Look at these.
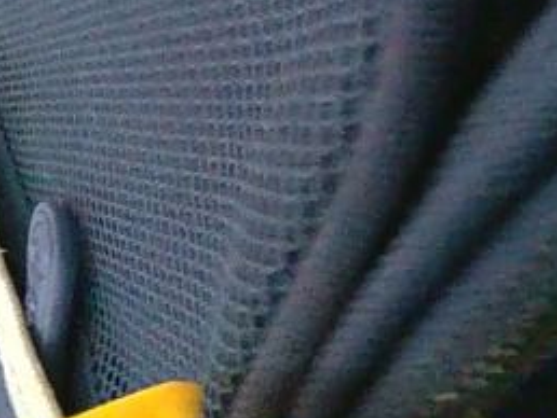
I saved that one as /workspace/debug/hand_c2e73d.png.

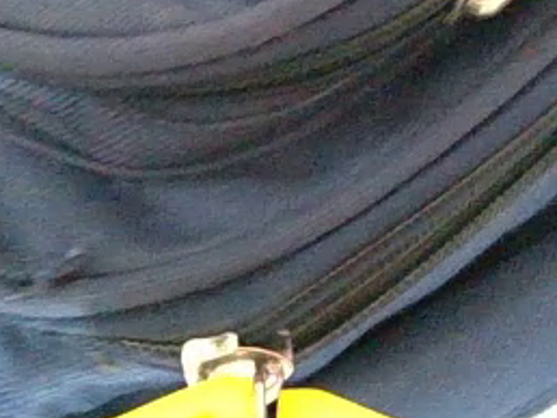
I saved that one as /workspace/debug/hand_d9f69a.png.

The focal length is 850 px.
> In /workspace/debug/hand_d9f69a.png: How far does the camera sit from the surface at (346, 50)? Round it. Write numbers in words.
Eleven centimetres
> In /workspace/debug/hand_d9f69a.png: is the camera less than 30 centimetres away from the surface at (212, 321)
Yes
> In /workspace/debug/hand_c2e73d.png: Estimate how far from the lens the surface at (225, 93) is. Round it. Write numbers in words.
Ten centimetres
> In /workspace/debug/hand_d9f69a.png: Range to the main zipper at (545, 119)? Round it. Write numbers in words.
Thirteen centimetres
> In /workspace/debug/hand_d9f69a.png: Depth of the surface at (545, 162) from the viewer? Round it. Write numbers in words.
Thirteen centimetres
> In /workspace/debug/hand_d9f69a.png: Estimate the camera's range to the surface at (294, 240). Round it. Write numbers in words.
Eleven centimetres
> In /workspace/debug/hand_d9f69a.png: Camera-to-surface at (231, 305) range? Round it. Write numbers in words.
Twelve centimetres
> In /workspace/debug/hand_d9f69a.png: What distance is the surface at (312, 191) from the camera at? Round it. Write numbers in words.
Twelve centimetres
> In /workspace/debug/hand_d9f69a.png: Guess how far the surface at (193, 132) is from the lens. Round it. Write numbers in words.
Eleven centimetres
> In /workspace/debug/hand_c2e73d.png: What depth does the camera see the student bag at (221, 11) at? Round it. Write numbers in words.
Eleven centimetres
